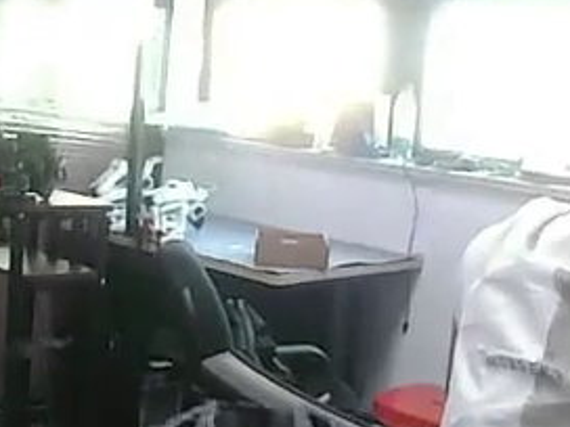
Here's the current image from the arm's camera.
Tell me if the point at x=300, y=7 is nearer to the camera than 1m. No
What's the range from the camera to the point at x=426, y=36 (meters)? Approximately 2.303m.
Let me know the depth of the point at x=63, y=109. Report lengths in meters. 2.638m from the camera.
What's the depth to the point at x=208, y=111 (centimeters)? 272.5cm from the camera.
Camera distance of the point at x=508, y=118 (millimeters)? The camera is 2183mm from the point at x=508, y=118.
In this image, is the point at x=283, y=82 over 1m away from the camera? Yes
